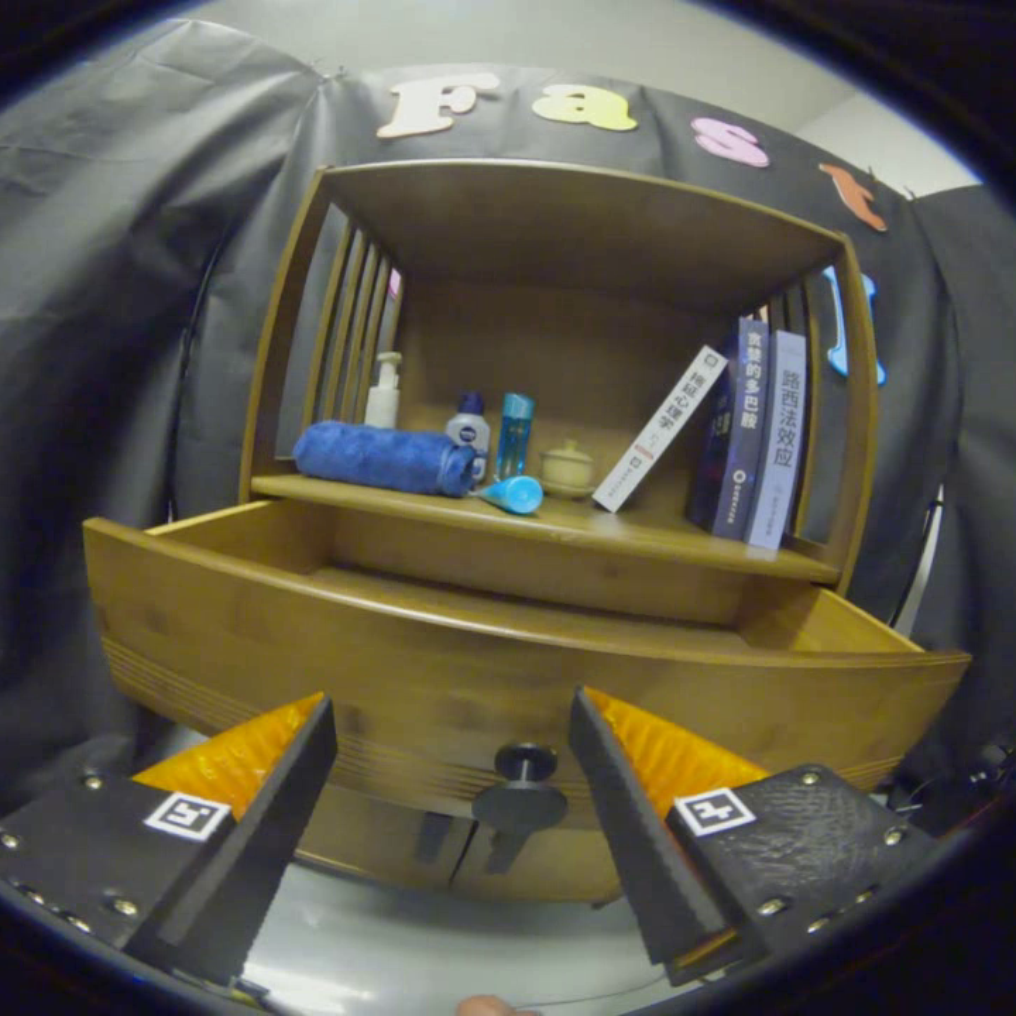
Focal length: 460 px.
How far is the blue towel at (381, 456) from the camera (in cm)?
44.2
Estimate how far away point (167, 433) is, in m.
0.658
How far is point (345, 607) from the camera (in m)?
0.172
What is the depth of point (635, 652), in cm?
16.0
